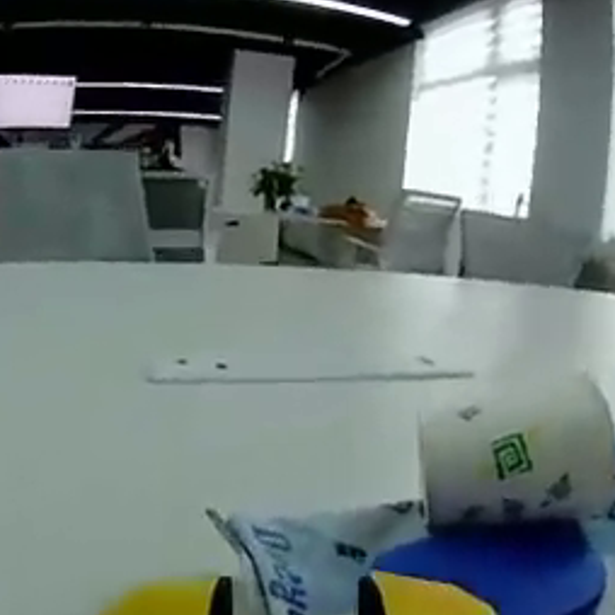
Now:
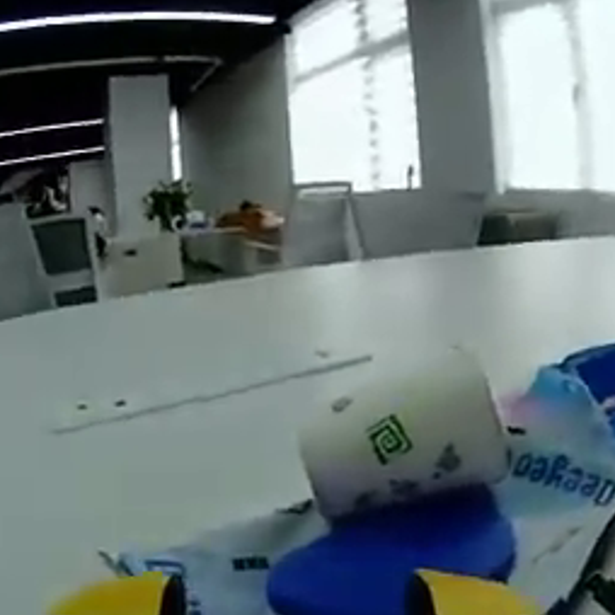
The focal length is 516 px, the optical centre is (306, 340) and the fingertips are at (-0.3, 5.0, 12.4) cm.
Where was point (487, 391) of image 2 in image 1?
[611, 428]
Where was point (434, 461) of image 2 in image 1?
[547, 487]
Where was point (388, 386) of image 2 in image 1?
[515, 404]
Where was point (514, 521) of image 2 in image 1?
[605, 562]
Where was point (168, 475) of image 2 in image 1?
[267, 448]
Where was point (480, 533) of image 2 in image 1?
[571, 567]
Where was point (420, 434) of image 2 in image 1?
[541, 458]
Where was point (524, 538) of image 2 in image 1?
[613, 580]
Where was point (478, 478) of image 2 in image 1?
[577, 513]
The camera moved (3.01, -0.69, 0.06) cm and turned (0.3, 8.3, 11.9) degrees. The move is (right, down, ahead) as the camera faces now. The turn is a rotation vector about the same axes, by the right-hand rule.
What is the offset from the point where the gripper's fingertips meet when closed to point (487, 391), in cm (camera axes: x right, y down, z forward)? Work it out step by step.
In image 1: (611, 428)
Lens distortion: too large to triangulate
Estimated depth ≈ 20.2 cm
Right of the camera ≈ 7.5 cm
Down from the camera ≈ 2.1 cm
From the fingertips = (right, down, depth) − fingertips = (7.5, 2.1, 20.2) − (-0.3, 5.0, 12.4) = (7.8, -2.9, 7.8) cm
If I closed now, would that point be between the fingertips? no
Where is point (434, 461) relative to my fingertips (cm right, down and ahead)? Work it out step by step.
In image 1: (547, 487)
Lens distortion: too large to triangulate
Estimated depth ≈ 20.3 cm
Right of the camera ≈ 5.3 cm
Down from the camera ≈ 5.0 cm
From the fingertips = (right, down, depth) − fingertips = (5.3, 5.0, 20.3) − (-0.3, 5.0, 12.4) = (5.6, 0.0, 7.9) cm
If I closed now, would that point be between the fingertips? no
